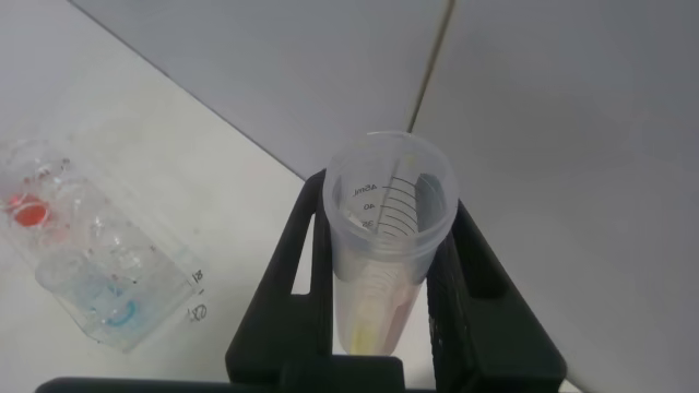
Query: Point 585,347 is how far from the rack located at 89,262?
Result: 19.5 inches
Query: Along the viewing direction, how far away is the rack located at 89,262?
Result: 14.9 inches
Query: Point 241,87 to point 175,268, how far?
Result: 8.6 inches
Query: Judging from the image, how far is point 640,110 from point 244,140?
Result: 17.0 inches
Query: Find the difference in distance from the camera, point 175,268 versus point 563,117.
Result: 7.4 inches
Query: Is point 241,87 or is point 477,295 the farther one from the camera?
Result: Point 241,87
